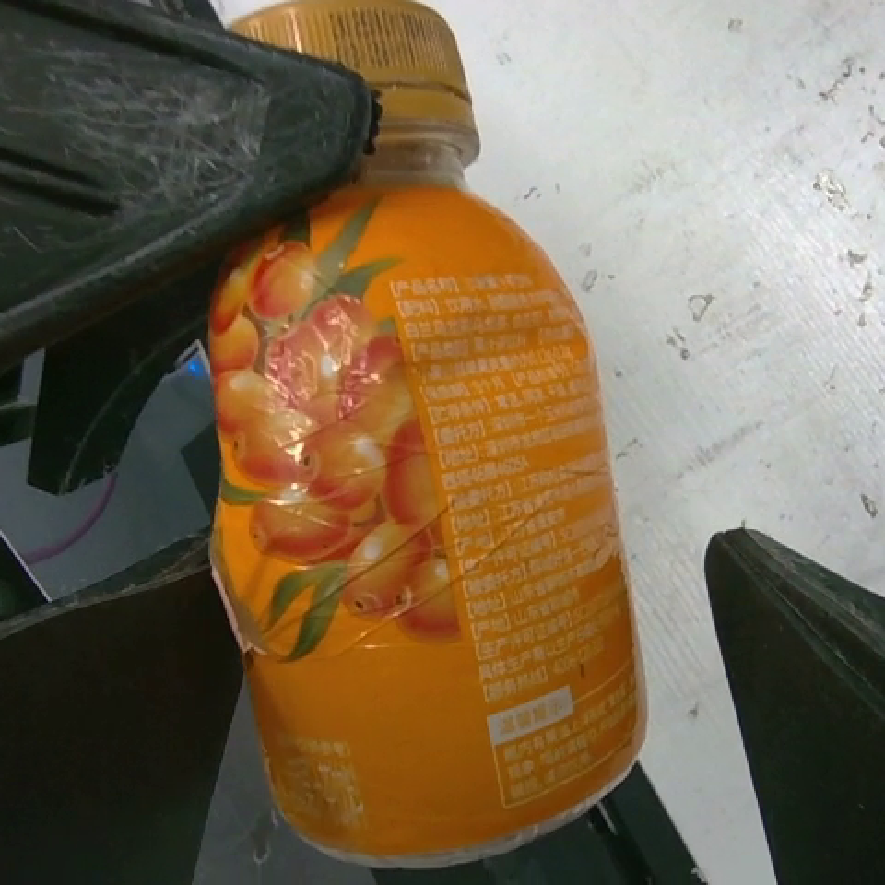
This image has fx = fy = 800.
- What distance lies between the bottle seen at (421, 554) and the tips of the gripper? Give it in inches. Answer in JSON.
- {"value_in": 2.0}
